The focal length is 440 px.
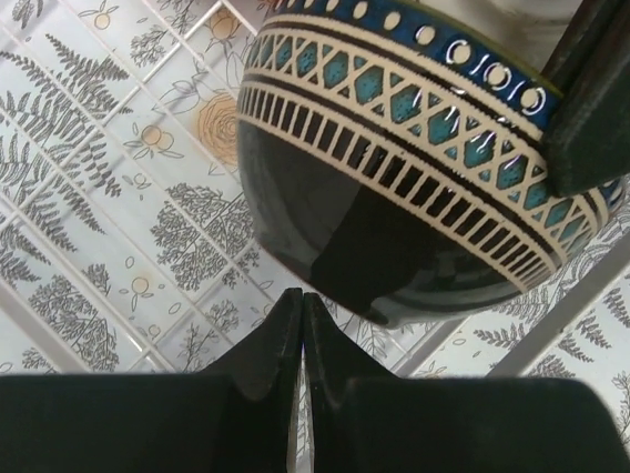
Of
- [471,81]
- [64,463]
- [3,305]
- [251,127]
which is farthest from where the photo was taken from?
[3,305]

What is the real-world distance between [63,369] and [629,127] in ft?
0.866

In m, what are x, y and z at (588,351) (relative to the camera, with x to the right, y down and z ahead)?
(0.153, 0.064, 0.242)

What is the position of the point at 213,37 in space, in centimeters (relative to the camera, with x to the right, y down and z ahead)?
(-5.5, -10.7, 23.5)

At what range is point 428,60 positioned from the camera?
0.269 ft

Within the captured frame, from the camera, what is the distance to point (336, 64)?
3.52 inches

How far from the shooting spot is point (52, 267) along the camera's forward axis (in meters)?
0.232

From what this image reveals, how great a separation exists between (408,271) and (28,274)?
0.725 ft

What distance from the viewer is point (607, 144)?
0.259ft

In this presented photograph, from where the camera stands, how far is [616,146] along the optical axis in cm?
7.9

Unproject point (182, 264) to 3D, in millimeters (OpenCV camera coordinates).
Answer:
(-72, 15, 234)

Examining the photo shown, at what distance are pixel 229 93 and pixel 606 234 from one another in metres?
0.221

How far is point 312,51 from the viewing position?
9.3 centimetres

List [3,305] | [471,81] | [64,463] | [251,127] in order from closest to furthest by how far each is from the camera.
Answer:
[64,463], [471,81], [251,127], [3,305]

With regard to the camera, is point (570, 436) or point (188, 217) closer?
point (570, 436)

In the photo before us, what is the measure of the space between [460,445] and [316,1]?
0.307 ft

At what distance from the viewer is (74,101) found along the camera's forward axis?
0.232m

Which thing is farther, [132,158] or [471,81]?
[132,158]

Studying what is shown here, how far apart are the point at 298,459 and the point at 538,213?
7.8cm

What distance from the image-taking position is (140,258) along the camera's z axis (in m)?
0.233

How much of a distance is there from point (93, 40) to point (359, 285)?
215 millimetres

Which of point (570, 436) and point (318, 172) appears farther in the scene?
point (318, 172)

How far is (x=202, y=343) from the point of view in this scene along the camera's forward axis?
0.769 ft
